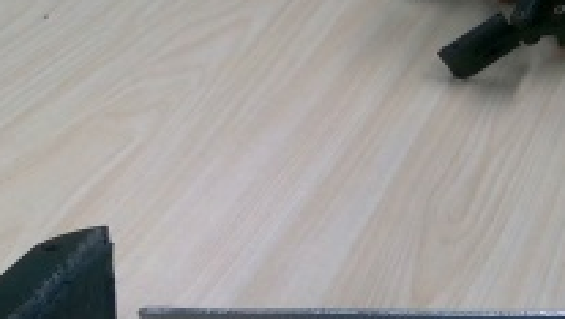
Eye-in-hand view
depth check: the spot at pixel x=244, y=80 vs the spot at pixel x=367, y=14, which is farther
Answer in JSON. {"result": "spot at pixel x=367, y=14"}
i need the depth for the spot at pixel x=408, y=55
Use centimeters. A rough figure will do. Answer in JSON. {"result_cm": 37}
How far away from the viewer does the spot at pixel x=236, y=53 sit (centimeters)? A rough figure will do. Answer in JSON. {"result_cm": 36}
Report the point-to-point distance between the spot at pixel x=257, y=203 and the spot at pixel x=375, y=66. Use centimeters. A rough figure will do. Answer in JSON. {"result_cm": 13}
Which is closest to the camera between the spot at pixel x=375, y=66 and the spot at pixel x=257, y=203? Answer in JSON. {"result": "spot at pixel x=257, y=203"}
